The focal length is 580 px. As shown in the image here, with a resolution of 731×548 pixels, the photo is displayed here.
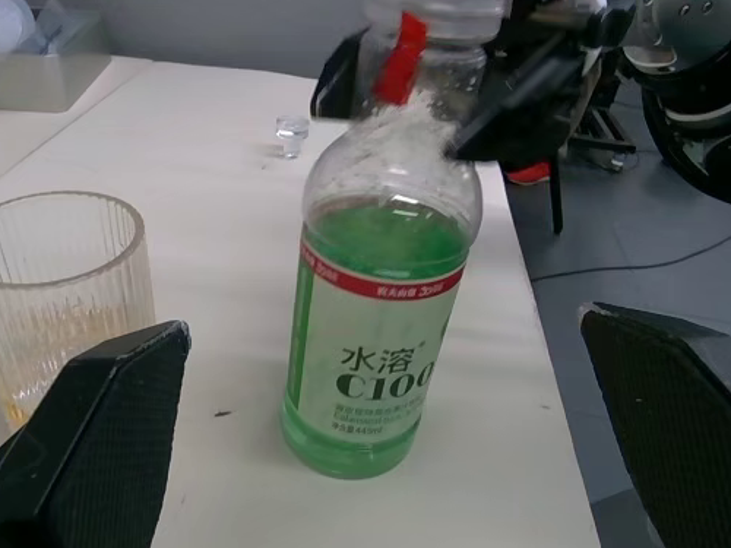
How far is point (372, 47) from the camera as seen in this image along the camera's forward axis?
17.1 centimetres

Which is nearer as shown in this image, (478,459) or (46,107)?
(478,459)

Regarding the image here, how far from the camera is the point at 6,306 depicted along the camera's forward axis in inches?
7.35

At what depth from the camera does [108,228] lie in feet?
0.767

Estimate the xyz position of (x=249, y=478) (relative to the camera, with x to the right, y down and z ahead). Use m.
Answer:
(-0.049, 0.086, 0.238)

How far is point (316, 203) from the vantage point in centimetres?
18.8

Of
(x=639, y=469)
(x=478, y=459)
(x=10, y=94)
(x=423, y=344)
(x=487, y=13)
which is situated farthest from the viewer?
(x=10, y=94)

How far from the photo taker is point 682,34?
28.6 cm

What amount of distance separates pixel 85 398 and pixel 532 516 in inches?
8.55

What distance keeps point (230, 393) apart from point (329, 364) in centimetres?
8.4

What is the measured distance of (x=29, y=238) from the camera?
0.742ft

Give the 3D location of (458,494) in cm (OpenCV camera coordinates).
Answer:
(3.8, 9.2, 24.2)

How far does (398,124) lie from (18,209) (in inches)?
6.15

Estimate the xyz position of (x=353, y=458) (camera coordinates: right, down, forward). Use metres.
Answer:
(-0.005, 0.076, 0.238)

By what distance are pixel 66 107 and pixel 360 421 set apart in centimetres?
46.6

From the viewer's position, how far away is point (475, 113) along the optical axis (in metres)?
0.181

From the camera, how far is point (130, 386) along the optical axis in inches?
2.85

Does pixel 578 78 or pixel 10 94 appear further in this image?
pixel 10 94

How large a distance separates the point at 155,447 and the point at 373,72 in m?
0.131

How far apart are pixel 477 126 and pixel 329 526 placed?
0.158 metres

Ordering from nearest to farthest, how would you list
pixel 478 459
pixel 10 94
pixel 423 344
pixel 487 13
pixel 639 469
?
pixel 639 469, pixel 487 13, pixel 423 344, pixel 478 459, pixel 10 94

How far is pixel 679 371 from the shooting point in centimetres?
7.5

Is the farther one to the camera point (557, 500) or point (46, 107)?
point (46, 107)
